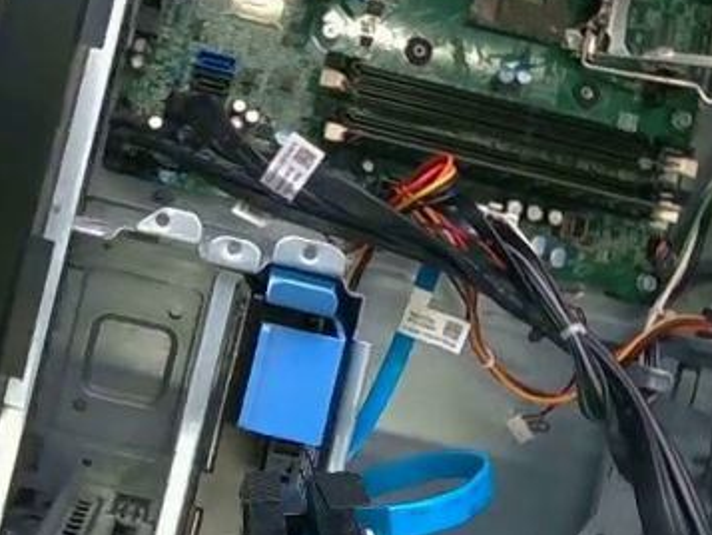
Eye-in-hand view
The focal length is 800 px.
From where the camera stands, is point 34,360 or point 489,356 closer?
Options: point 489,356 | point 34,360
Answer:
point 34,360
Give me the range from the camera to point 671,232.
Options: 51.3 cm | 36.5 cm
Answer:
36.5 cm
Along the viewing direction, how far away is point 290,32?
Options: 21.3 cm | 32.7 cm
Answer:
32.7 cm
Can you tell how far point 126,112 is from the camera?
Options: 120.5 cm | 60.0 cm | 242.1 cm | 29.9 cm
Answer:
29.9 cm
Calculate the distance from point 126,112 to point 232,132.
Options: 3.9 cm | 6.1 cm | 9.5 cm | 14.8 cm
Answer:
6.1 cm
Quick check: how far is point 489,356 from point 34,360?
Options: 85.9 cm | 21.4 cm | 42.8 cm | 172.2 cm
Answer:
21.4 cm
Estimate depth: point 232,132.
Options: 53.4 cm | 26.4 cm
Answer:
26.4 cm
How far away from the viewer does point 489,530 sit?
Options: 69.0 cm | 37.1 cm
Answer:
37.1 cm
